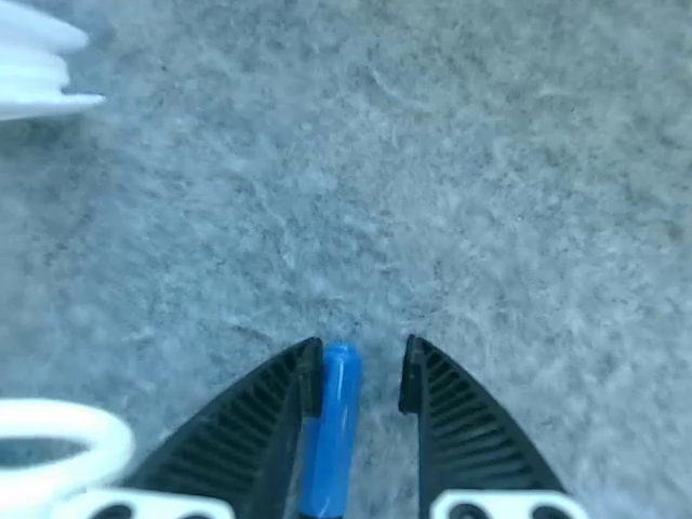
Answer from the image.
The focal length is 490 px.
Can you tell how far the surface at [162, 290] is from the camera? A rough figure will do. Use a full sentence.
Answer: The surface at [162, 290] appears at a camera distance of 14 centimeters.
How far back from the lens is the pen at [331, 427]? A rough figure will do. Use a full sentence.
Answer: The distance between the lens and the pen at [331, 427] is 12 centimeters.
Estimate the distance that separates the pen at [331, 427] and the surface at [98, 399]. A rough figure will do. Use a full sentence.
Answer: The straight-line distance between the pen at [331, 427] and the surface at [98, 399] is 7 centimeters.
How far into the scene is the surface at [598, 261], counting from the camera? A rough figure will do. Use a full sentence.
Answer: The distance between the lens and the surface at [598, 261] is 14 centimeters.
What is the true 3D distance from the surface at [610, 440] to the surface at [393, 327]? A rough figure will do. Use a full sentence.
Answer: In the real scene, the surface at [610, 440] and the surface at [393, 327] are separated by 6 centimeters, point to point.
